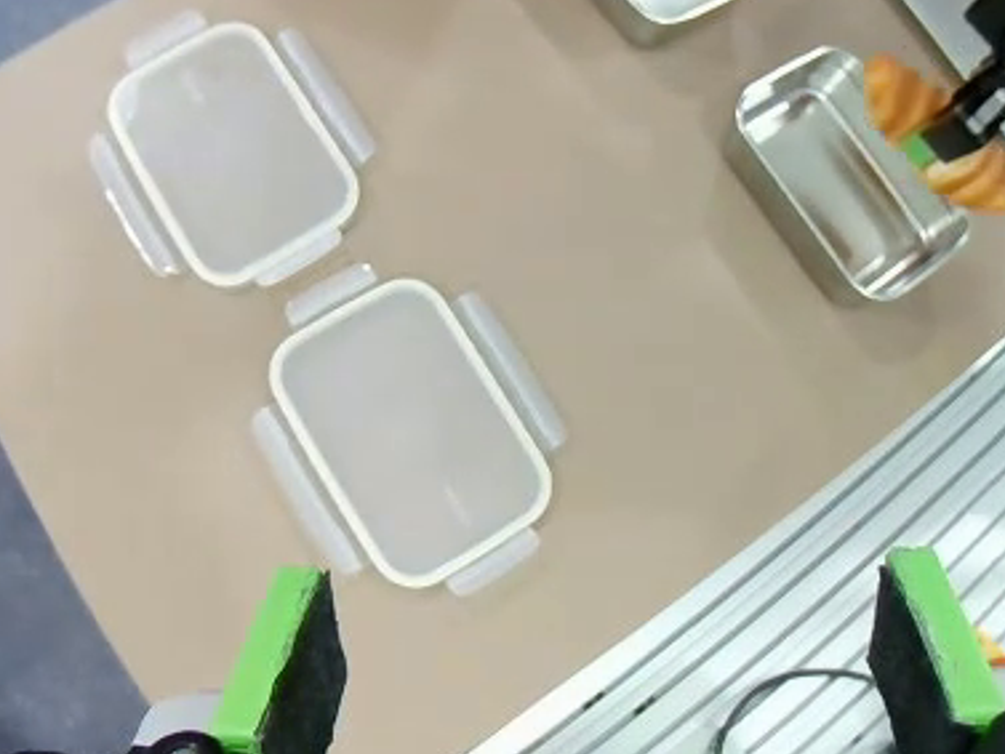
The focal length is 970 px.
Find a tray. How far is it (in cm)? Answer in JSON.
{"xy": [849, 201], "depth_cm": 73.3}
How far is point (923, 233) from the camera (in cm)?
73.6
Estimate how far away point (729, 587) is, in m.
0.79
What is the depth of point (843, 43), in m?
0.79
